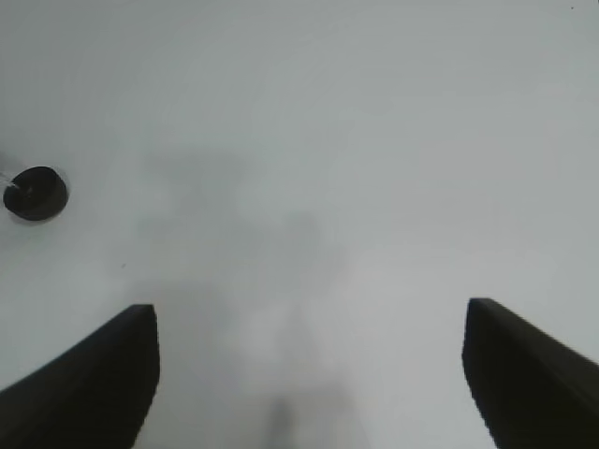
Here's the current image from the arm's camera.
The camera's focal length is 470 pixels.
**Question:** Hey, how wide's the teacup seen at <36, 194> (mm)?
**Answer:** 46 mm

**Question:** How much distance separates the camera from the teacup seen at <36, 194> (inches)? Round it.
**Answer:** 15 in

